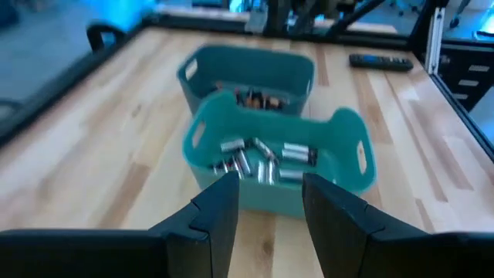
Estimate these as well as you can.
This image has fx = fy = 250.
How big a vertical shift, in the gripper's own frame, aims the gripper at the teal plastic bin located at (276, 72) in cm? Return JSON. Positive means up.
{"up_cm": 1.6}
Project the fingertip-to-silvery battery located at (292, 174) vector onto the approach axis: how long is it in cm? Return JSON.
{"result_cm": 20.2}
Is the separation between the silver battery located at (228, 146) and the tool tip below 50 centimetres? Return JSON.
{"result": true}
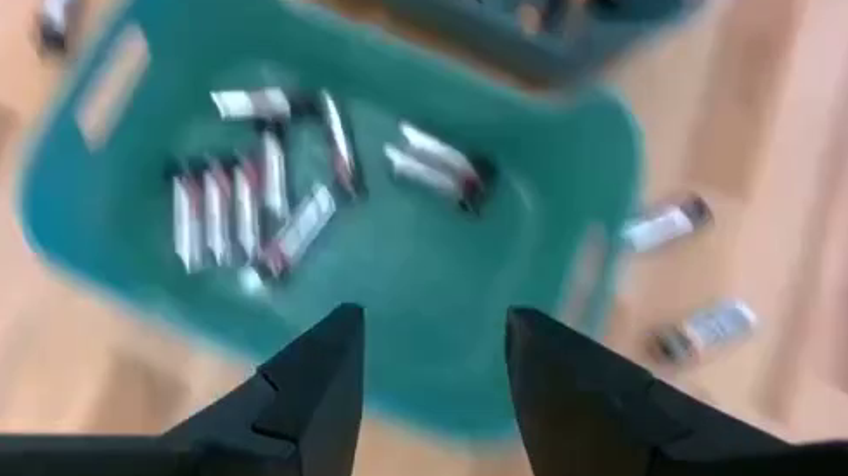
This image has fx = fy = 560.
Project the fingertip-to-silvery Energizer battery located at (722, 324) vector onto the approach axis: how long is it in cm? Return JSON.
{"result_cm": 14.9}
